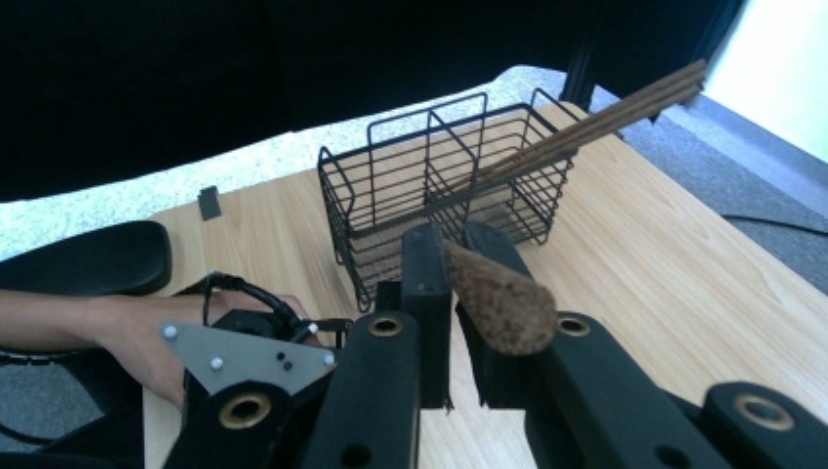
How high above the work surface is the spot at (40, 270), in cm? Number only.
2.4
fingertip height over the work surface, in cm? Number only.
25.2
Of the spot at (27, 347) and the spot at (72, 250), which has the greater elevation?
spot at (27, 347)
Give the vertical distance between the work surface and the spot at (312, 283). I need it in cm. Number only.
0.0
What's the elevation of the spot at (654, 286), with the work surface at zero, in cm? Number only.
0.0
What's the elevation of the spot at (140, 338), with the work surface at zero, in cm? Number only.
8.8
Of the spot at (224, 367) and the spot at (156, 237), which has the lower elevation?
spot at (156, 237)
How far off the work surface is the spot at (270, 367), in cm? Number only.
11.1
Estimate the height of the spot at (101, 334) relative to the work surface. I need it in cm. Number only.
8.3
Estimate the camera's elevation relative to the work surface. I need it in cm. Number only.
33.9
